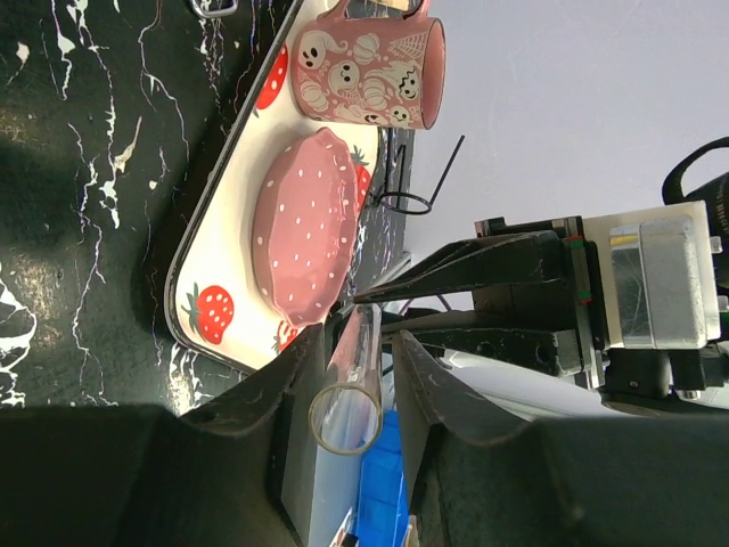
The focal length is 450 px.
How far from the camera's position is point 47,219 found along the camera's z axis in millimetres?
211

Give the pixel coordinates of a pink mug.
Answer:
[365, 63]

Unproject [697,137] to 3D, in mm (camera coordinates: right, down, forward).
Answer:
(549, -233, 727)

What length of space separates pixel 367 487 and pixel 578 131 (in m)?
0.778

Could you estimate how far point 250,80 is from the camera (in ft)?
1.111

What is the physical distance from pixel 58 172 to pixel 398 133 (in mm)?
579

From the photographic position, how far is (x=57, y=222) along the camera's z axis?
21.6 cm

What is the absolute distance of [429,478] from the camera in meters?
0.071

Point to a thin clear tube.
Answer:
[354, 389]

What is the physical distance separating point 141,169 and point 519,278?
0.219 m

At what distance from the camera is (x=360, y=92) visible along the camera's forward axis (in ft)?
1.199

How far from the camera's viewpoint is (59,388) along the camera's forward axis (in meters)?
0.234

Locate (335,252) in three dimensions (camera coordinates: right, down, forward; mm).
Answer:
(-36, -30, 522)

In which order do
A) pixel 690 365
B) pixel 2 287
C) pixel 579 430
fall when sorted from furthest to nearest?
pixel 2 287 > pixel 690 365 > pixel 579 430

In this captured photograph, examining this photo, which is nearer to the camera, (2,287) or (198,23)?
(2,287)

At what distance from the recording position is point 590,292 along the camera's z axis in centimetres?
19.7

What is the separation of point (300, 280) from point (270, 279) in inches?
3.13

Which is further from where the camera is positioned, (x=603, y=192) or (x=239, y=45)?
(x=603, y=192)

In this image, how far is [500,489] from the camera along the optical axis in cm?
4.7
